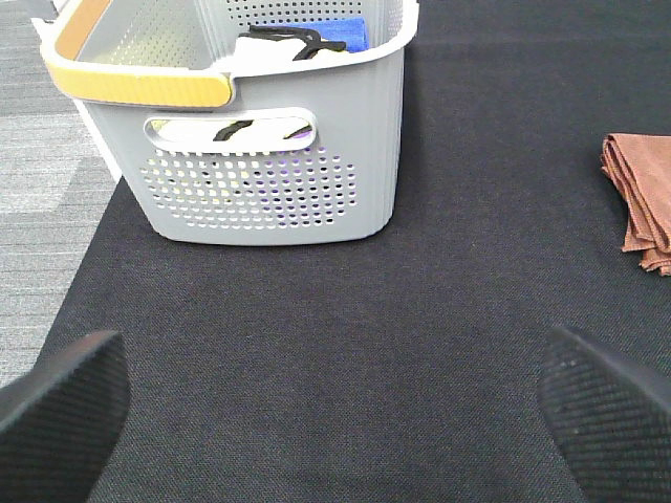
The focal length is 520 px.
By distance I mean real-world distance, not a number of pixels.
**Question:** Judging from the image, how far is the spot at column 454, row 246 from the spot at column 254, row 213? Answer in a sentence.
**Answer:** They're about 17 centimetres apart.

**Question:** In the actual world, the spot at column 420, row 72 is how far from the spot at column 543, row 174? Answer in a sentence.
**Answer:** That's roughly 21 centimetres.

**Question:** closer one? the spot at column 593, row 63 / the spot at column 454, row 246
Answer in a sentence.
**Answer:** The spot at column 454, row 246 is in front.

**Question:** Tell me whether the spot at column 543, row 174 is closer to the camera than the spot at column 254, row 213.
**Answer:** No.

